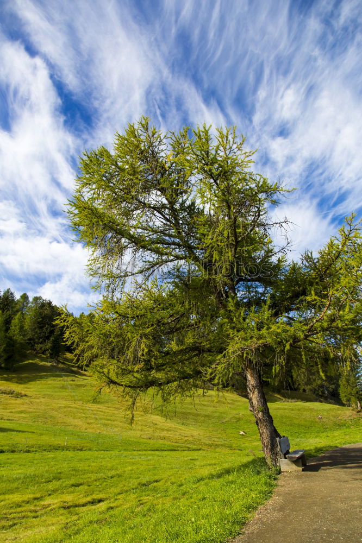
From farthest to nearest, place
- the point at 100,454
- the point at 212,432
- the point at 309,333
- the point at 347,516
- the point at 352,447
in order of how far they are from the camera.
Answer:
the point at 212,432, the point at 100,454, the point at 352,447, the point at 309,333, the point at 347,516

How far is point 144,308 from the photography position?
8.97 meters

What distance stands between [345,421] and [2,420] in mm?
38398

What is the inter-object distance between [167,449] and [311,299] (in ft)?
64.8

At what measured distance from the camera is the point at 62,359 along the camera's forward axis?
73.1 m

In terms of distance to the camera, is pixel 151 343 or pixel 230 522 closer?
pixel 230 522

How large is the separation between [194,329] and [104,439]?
19.1 metres

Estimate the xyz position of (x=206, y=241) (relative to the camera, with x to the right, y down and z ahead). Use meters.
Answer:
(0.68, -0.78, 7.84)

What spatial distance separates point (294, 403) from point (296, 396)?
19.6m

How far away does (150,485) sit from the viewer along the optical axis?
10.9 m

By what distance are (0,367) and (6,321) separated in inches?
529

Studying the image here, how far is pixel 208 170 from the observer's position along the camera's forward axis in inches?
301

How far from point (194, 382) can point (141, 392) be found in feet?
5.67

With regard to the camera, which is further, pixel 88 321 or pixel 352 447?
pixel 352 447

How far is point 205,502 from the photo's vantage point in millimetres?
6574

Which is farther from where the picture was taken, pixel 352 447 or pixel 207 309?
pixel 352 447

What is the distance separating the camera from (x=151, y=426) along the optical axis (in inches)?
1207

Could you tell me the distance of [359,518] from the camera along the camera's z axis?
15.1 ft

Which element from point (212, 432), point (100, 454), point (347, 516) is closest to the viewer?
point (347, 516)

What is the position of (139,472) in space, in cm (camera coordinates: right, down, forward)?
(-185, 908, 1336)

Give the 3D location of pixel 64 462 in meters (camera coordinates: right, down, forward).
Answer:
(-6.05, 9.99, 15.45)

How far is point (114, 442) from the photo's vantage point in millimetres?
22938

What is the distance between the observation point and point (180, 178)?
32.0 ft
